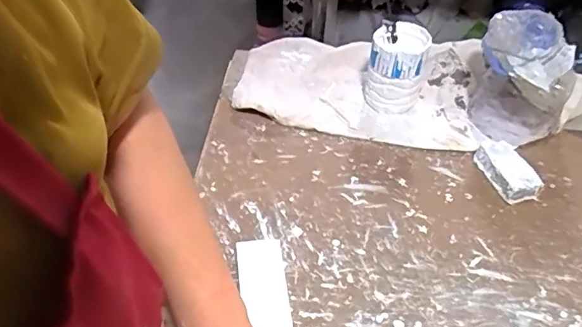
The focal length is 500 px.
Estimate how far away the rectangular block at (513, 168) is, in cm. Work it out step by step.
Endpoints: (486, 139), (534, 199)
True span ≈ 8.3 cm
Span in the image = √((534 - 486)² + (199 - 139)²) = 77 px
Depth = focal length · true span / span in the image = 500 · 8.3 / 77 = 53.9 cm
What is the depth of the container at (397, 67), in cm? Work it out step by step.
Endpoints: (406, 21), (387, 113)
True span ≈ 11.4 cm
Span in the image = √((406 - 387)² + (113 - 21)²) = 94 px
Depth = focal length · true span / span in the image = 500 · 11.4 / 94 = 60.6 cm
